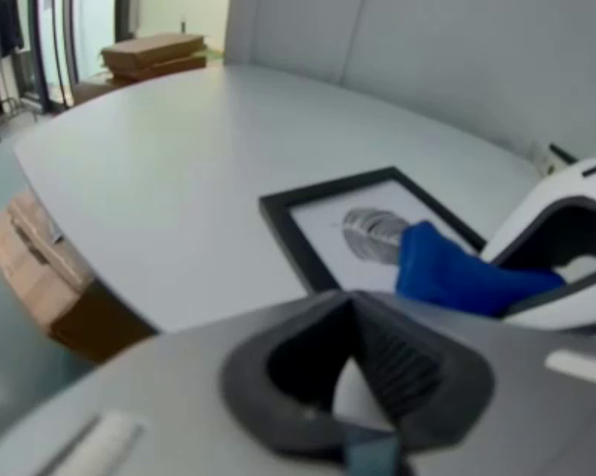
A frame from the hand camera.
How far into the scene is point (374, 269), counting from the camera?
1) 10.8 in 2) 5.5 in 3) 2.8 in
2
Which of these is closer to the viewer: point (554, 121) or point (372, 238)?
1) point (554, 121) 2) point (372, 238)
2
How far from the camera would you say point (433, 205) is?
1) 7.2 in 2) 13.9 in
1
how far between point (554, 121) and point (372, 238)
1) 15.3 in 2) 29.8 in
2
Depth reading at point (166, 176)?
1) 3.6 in 2) 7.5 in 3) 1.8 in
2
What's the depth to point (289, 27)?
1) 17.6 in 2) 11.9 in 3) 26.1 in
1
How far does point (402, 57) lie from the point of view of this shot?
1) 31.6 in 2) 16.0 in
2
